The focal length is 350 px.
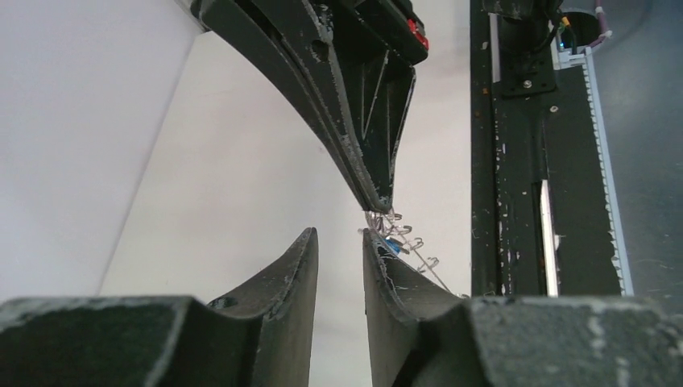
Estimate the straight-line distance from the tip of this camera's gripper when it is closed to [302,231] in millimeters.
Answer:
421

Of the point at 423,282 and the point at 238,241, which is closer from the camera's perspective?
the point at 423,282

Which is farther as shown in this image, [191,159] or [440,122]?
[191,159]

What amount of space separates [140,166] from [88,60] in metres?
0.234

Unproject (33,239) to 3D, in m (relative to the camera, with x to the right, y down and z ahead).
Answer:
(-0.542, 0.079, 0.600)

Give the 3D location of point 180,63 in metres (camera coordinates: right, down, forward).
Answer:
(-0.427, -0.344, 0.899)

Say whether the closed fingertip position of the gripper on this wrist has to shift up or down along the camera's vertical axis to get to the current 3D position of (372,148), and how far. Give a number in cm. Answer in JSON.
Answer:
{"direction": "up", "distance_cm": 4.1}

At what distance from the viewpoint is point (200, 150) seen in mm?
742

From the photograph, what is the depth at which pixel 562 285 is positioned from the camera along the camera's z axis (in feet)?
1.287

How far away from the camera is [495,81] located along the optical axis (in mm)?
530

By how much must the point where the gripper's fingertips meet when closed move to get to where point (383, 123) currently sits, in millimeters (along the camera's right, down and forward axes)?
(23, -55, 34)

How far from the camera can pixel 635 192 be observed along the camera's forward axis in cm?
40.0

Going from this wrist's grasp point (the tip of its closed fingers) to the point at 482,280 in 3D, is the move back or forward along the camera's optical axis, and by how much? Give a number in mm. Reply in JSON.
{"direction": "forward", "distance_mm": 285}

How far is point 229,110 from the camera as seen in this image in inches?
29.79

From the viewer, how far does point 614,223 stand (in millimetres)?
396

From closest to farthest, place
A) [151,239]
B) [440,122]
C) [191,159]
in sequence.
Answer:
[440,122]
[151,239]
[191,159]

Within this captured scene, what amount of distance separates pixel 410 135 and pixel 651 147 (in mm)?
302

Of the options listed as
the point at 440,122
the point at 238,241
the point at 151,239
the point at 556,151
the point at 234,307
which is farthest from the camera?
the point at 151,239

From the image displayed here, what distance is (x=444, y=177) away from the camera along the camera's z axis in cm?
50.6

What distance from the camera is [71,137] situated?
659 millimetres

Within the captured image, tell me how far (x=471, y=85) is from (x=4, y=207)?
2.588 ft

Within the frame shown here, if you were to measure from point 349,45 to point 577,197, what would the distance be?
1.271ft

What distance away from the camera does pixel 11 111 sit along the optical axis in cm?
57.9

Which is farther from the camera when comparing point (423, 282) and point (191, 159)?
point (191, 159)

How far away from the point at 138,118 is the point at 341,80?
0.799 meters

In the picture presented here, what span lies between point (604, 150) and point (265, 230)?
0.503 m

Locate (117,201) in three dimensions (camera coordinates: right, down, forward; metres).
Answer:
(-0.486, 0.014, 0.737)
